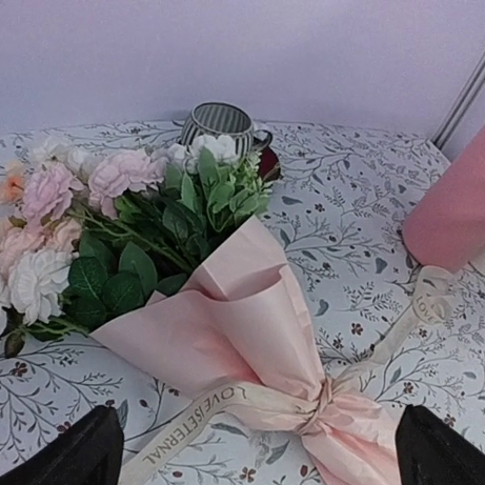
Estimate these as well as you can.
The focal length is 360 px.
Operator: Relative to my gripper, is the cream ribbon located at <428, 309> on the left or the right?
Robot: right
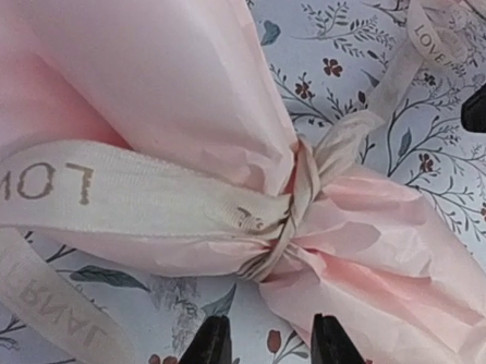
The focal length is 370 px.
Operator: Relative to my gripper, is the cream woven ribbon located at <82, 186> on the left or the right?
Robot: left
